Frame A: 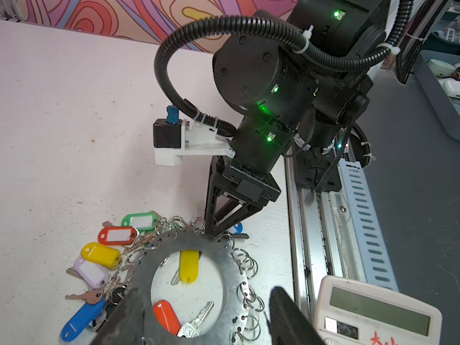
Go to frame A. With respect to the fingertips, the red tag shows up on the left side of the frame.
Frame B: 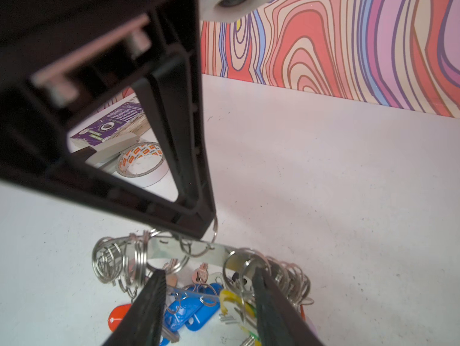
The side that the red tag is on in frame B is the left.
